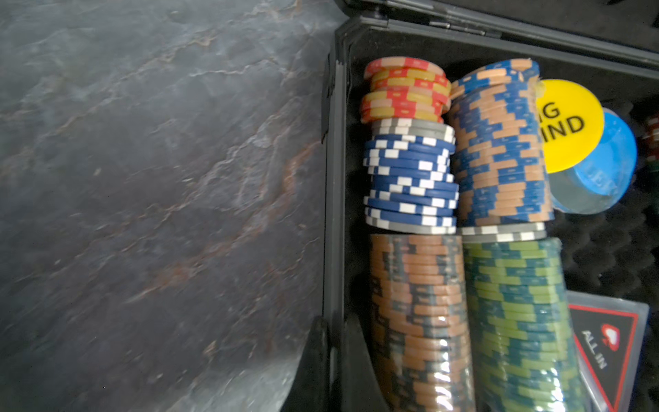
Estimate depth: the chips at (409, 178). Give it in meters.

0.093 meters

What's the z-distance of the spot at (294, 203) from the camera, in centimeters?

13.6 centimeters

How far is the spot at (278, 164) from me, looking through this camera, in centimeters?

13.8 centimeters

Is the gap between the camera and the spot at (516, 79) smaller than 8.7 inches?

yes

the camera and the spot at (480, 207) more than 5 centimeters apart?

yes

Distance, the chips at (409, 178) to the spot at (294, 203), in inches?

2.7 inches

